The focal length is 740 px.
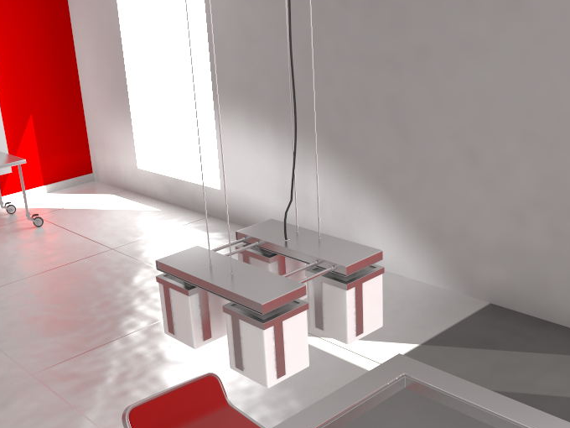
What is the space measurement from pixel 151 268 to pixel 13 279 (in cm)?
112

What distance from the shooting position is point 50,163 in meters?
8.23

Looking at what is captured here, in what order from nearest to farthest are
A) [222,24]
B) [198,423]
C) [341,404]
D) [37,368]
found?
[341,404] → [198,423] → [37,368] → [222,24]

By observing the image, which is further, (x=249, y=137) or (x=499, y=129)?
(x=249, y=137)

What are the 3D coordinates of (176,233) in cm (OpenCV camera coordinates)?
(-99, 18, 671)

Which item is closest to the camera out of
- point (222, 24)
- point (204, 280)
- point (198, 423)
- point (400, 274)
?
point (204, 280)

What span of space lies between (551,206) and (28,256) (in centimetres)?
424

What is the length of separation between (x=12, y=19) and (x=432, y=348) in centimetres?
562

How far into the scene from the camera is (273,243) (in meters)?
1.44

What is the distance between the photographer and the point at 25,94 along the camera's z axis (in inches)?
310

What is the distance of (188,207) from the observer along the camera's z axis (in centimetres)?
738

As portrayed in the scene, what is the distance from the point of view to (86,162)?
337 inches

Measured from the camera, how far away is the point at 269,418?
388 centimetres

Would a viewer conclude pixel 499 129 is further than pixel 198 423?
Yes

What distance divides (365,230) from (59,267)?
254 cm

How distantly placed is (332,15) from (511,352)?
8.60 ft

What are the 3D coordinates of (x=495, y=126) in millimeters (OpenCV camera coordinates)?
(1292, -537, 4698)

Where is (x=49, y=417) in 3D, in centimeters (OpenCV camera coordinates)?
(-129, 111, 396)

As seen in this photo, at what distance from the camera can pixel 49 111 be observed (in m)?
8.10

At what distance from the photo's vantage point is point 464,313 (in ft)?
16.2

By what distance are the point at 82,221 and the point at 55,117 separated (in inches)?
63.0

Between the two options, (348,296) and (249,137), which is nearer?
(348,296)

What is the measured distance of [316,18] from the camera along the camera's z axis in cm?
552
